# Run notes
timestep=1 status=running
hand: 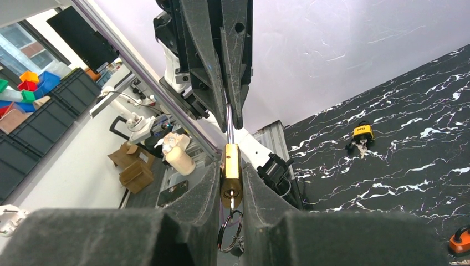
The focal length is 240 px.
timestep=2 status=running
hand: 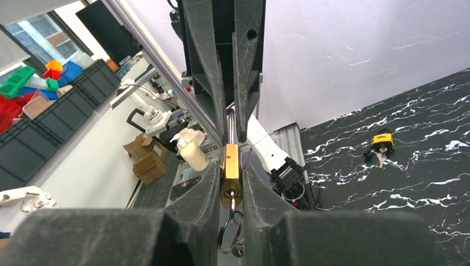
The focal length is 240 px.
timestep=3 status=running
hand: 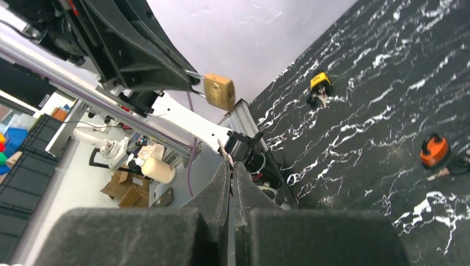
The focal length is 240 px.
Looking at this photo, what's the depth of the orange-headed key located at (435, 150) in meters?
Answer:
0.37 m
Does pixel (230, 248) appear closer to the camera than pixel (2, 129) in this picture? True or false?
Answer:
true
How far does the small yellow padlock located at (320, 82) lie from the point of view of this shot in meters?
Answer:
0.64 m
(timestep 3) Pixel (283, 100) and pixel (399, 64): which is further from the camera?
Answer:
pixel (283, 100)
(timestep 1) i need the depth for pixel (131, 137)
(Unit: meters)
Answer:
1.47 m
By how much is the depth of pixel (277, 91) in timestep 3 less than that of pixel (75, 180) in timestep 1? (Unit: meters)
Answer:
1.39 m
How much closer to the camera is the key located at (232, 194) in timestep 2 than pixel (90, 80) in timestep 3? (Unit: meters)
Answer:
0.61 m
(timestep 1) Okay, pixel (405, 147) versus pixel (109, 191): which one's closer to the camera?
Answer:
pixel (405, 147)
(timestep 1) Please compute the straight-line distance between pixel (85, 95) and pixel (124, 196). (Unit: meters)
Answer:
1.21 m
